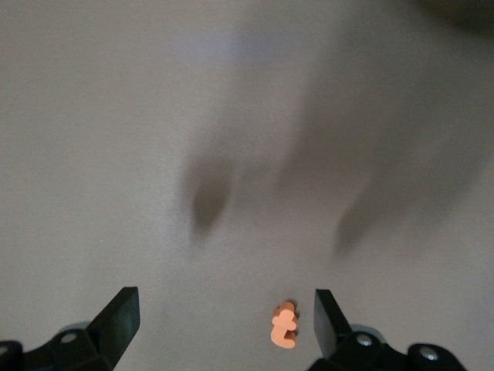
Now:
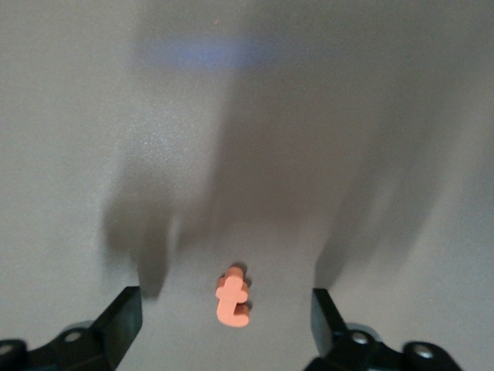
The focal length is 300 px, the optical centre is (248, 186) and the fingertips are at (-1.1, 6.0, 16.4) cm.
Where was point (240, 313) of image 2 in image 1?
[288, 338]
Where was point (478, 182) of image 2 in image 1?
out of view
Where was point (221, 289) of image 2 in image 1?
[276, 318]
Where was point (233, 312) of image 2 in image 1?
[283, 336]
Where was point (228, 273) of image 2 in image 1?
[283, 307]
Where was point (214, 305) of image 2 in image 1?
[269, 329]
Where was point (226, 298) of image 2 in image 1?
[279, 325]
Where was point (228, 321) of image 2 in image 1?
[279, 342]
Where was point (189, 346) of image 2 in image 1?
[245, 360]
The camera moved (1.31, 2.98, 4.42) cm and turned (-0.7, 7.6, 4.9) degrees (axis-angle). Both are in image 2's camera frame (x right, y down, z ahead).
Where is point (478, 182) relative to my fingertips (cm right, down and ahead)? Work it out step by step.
In image 1: out of view, so can't triangulate
Depth ≈ 14.7 cm
Right of the camera = (x - centre x) × depth / focal length = (478 - 248) × 14.7 / 300 = 11.3 cm
Down from the camera = (y - centre y) × depth / focal length = (182 - 186) × 14.7 / 300 = -0.2 cm
Offset = (right, down, depth) - fingertips = (11.3, -0.2, 14.7) - (-1.1, 6.0, 16.4) = (12.4, -6.2, -1.7) cm
If I closed now, would that point be between the fingertips? no
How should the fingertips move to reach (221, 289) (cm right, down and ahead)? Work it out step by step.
In image 1: (276, 318)
Lens distortion: small
Corrected for the turn = (276, 318) rotated by (0.7, -7.6, -4.9) degrees = (247, 312)
Shift in x = 247 - 221 = 26 px
Pixels from centre = 247 - 248 = -1 px
Depth = (focal length × move right - pixels from centre × move ahead) / shift = (300 × 1.31 - (-1) × 4.42) / 26 = (393 - (-4.42)) / 26 = 397.42 / 26 = 15.3 cm
Right of the camera = (x - centre x) × depth / focal length = (221 - 248) × 15.3 / 300 = -1.4 cm
Down from the camera = (y - centre y) × depth / focal length = (289 - 186) × 15.3 / 300 = 5.3 cm
Offset = (right, down, depth) - fingertips = (-1.4, 5.3, 15.3) - (-1.1, 6.0, 16.4) = (-0.3, -0.7, -1.1) cm
If I closed now, would that point be between the fingertips? yes
